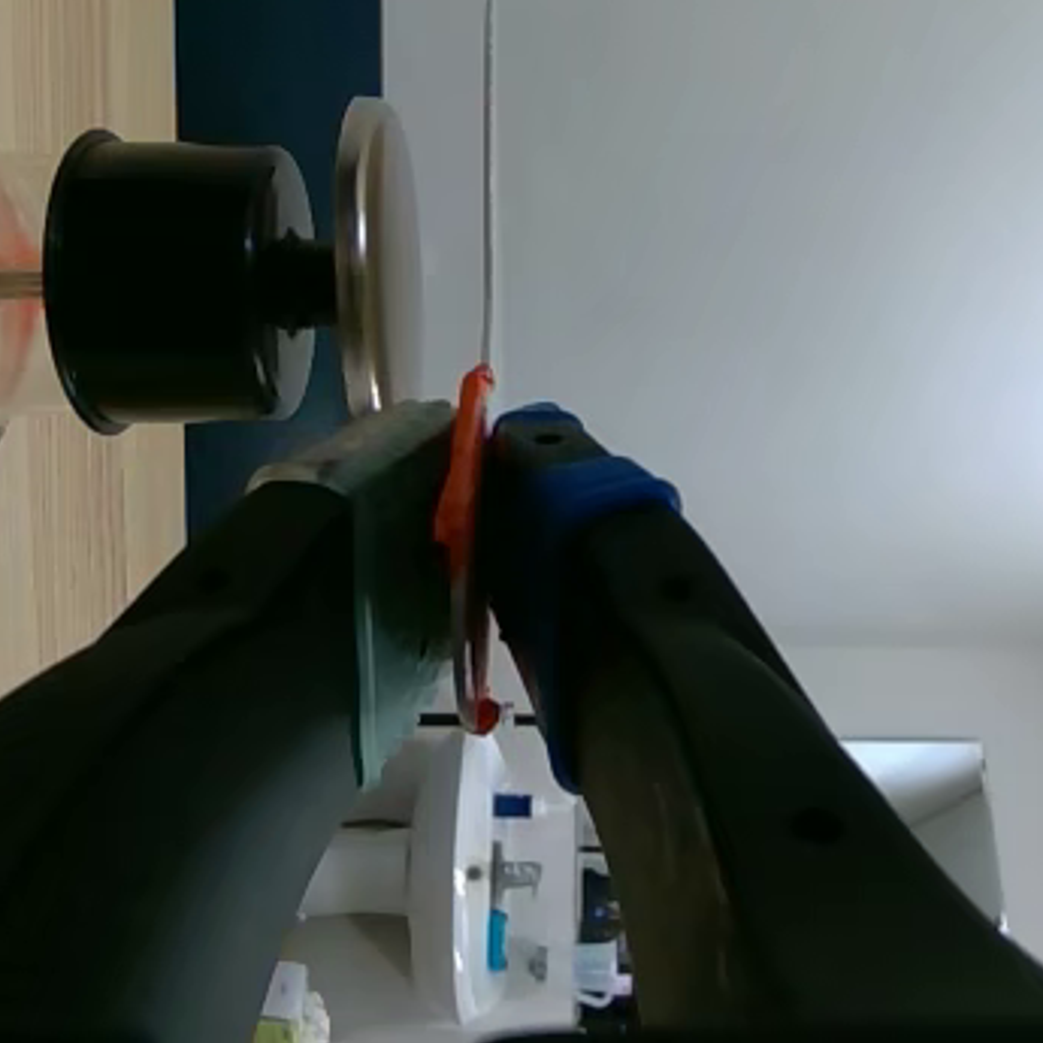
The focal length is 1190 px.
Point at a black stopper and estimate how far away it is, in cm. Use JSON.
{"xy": [185, 276], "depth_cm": 13.9}
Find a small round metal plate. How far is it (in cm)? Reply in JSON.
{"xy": [379, 255], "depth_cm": 13.6}
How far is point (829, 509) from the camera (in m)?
2.014
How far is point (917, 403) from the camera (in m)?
1.715
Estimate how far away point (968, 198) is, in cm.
132.6
